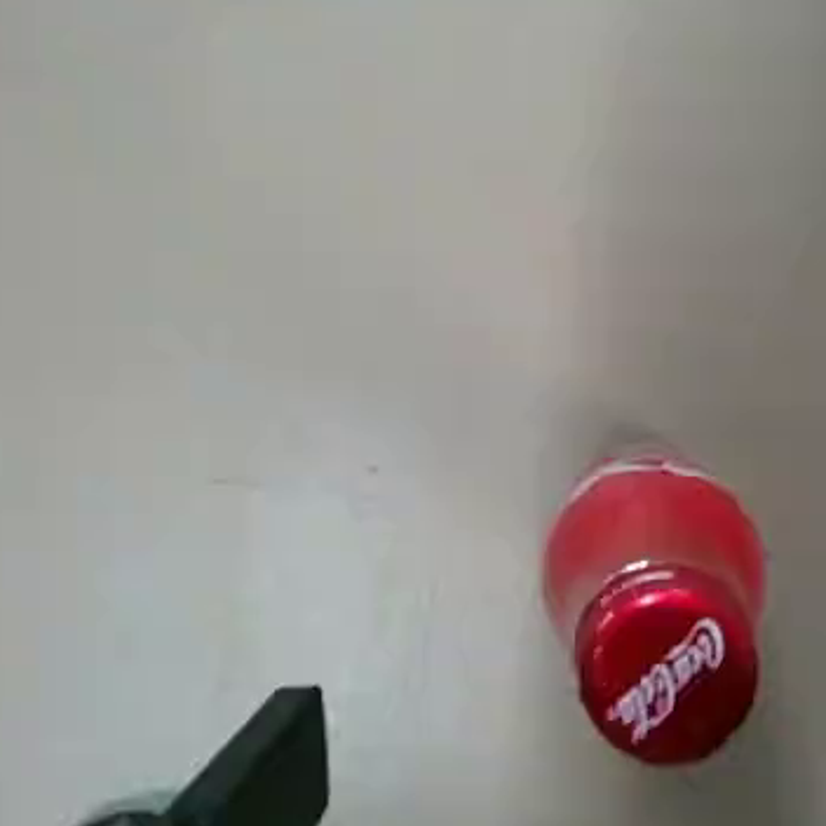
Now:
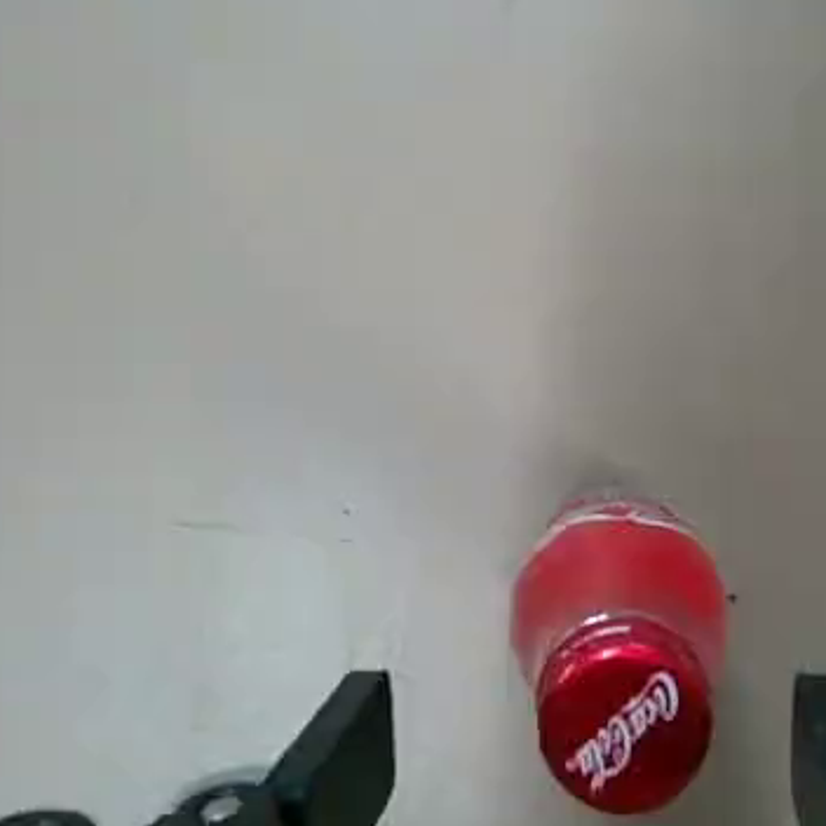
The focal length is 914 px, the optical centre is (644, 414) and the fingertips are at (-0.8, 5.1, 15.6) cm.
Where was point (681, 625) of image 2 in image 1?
[724, 572]
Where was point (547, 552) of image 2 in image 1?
[580, 503]
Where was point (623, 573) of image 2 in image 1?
[660, 522]
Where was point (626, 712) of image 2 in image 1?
[669, 659]
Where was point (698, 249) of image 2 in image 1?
[728, 212]
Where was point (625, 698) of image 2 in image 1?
[668, 645]
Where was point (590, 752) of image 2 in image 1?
[631, 700]
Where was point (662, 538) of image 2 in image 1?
[700, 489]
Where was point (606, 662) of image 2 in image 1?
[647, 609]
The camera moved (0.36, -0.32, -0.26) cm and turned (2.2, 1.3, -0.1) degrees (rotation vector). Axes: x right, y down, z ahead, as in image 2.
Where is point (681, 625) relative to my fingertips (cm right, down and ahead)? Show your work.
Match in image 1: (724, 572)
Lens distortion: small
Corrected for the turn = (724, 572) rotated by (-2.2, -1.3, 0.1) degrees = (703, 608)
Parallax in x = 703 - 681 = 22 px
Pixels from centre = 703 - 644 = 59 px
Depth = (focal length * move right - pixels from centre * move ahead) / parallax = (914 * 0.36 - 59 * (-0.26)) / 22 = (329.04 - (-15.34)) / 22 = 344.38 / 22 = 15.7 cm
Right of the camera = (x - centre x) * depth / focal length = (681 - 644) * 15.7 / 914 = 0.6 cm
Down from the camera = (y - centre y) * depth / focal length = (625 - 414) * 15.7 / 914 = 3.6 cm
Offset = (right, down, depth) - fingertips = (0.6, 3.6, 15.7) - (-0.8, 5.1, 15.6) = (1.4, -1.5, 0.1) cm
Between the fingers? maybe
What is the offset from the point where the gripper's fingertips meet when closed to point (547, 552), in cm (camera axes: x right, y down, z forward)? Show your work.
Match in image 1: (580, 503)
Lens distortion: small
Corrected for the turn = (580, 503) rotated by (-2.2, -1.3, 0.1) degrees = (559, 539)
Parallax in y = 539 - 552 = -13 px
Pixels from centre = 539 - 414 = 125 px
Depth = (focal length * move down - pixels from centre * move ahead) / parallax = (914 * (-0.32) - 125 * (-0.26)) / (-13) = (-292.48 - (-32.5)) / (-13) = -259.98 / (-13) = 20.0 cm
Right of the camera = (x - centre x) * depth / focal length = (547 - 644) * 20.0 / 914 = -2.1 cm
Down from the camera = (y - centre y) * depth / focal length = (552 - 414) * 20.0 / 914 = 3.0 cm
Offset = (right, down, depth) - fingertips = (-2.1, 3.0, 20.0) - (-0.8, 5.1, 15.6) = (-1.3, -2.1, 4.4) cm
Between the fingers? no
